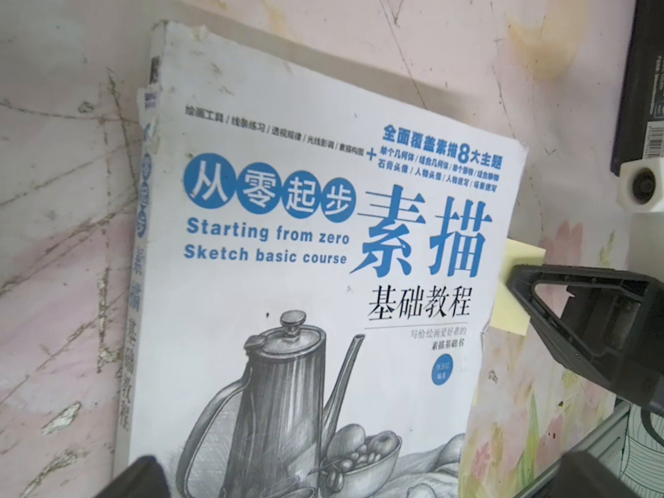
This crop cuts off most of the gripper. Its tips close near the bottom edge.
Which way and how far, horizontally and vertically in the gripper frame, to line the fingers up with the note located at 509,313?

Right 89 mm; down 61 mm.

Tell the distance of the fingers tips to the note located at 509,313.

183 mm.

